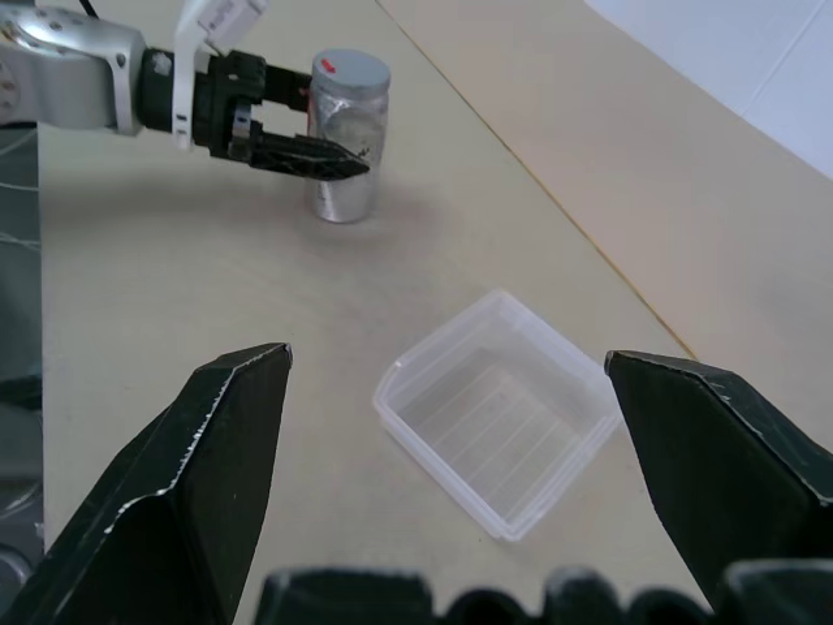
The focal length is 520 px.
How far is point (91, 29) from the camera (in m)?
0.279
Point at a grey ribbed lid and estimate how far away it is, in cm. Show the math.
Position in the image: (345, 72)
Edge pixels: (313, 74), (389, 74)
Apparent size = 389 - 313 = 76 px
True size ≈ 4.8 cm
Depth = focal length · true size / apparent size = 520 · 4.8 / 76 = 32.8 cm
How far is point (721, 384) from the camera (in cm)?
7.3
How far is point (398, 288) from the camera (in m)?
0.360
